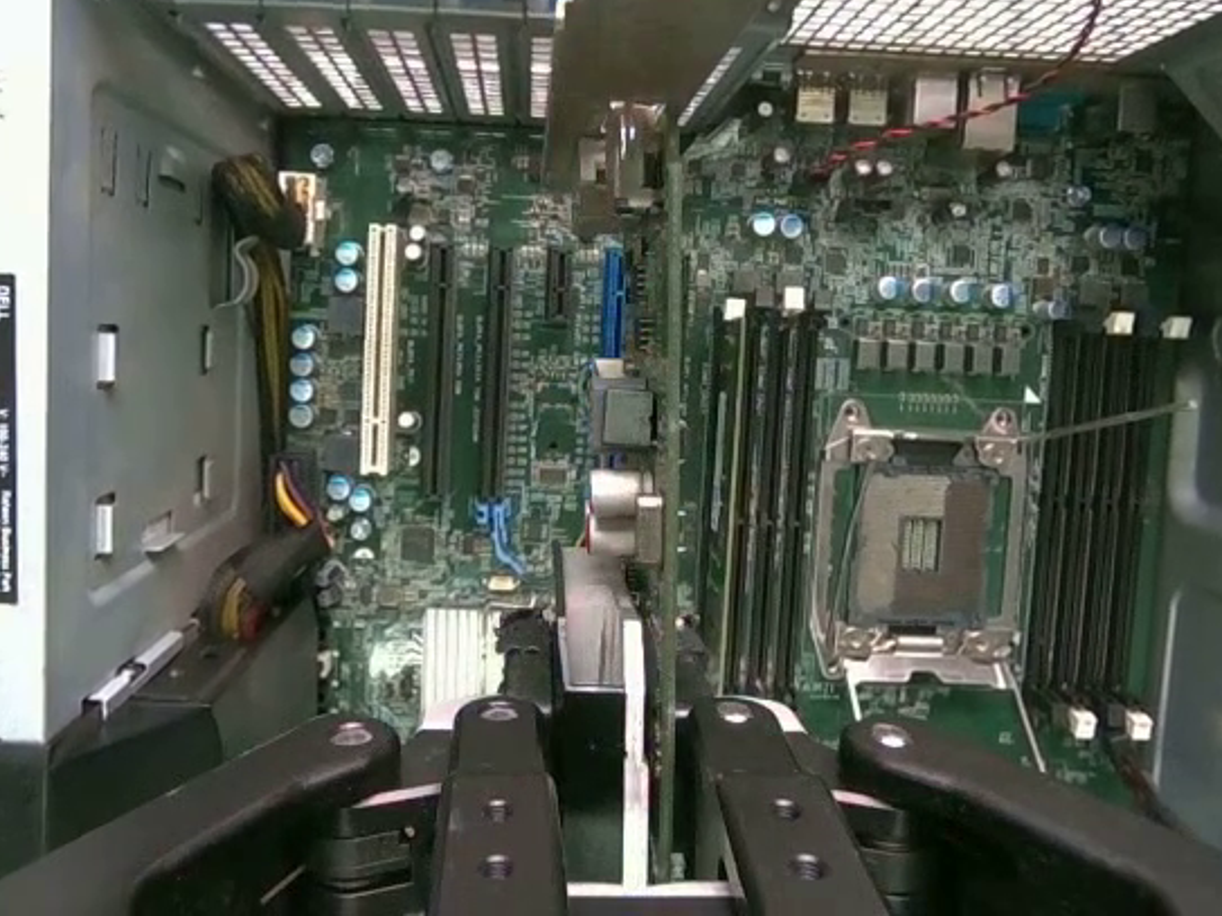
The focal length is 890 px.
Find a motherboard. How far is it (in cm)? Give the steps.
Pixel: (926, 325)
Edge pixels: (291, 412), (1164, 448)
Apparent span = sqrt((1164 - 291)^2 + (448 - 412)^2) = 874 px
Physical span ≈ 31.6 cm
Depth = focal length * physical span / apparent span = 890 * 31.6 / 874 = 32.2 cm
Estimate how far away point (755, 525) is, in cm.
31.9
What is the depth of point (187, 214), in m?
0.238
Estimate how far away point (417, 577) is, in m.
0.319
